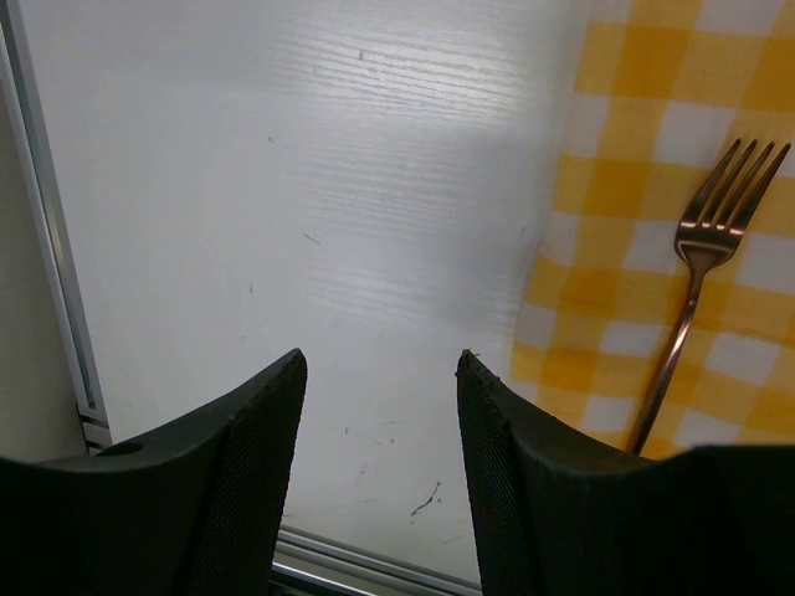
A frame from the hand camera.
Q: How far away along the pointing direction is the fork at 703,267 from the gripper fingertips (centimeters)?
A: About 8 cm.
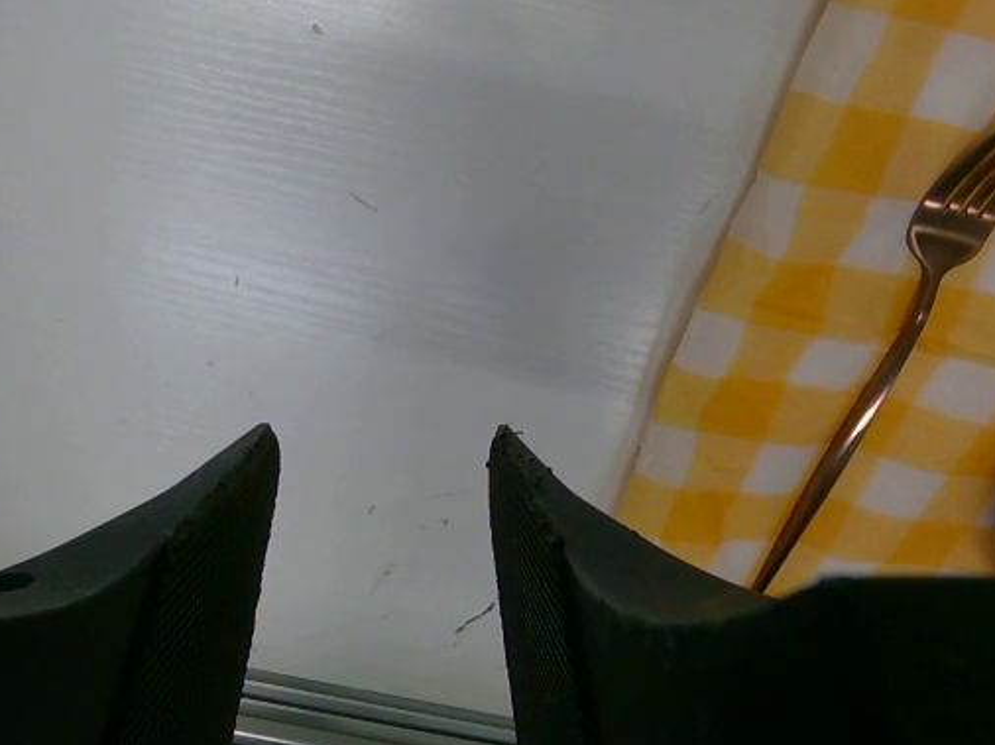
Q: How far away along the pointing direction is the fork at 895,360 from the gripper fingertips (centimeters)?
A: About 9 cm.
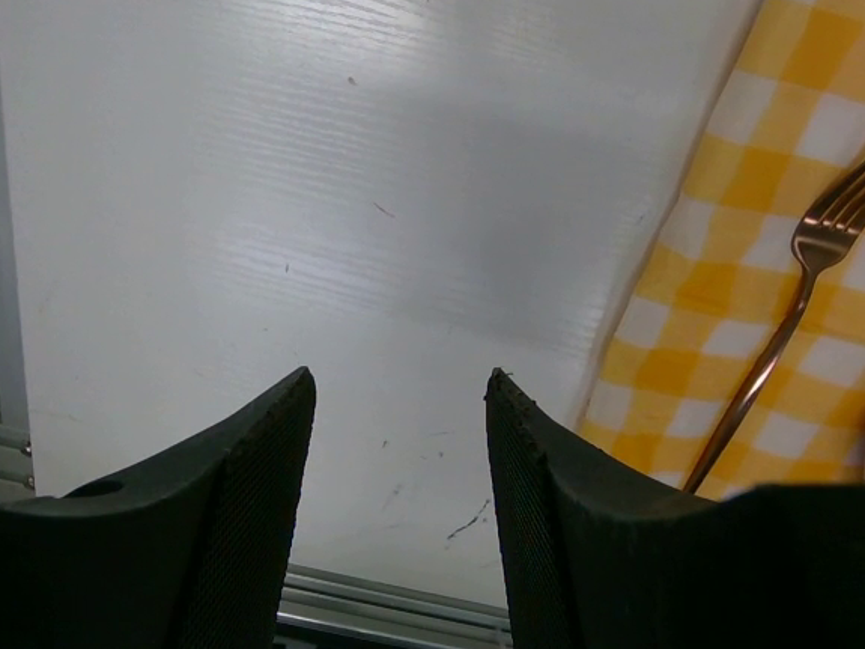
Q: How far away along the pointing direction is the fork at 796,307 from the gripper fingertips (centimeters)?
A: About 9 cm.
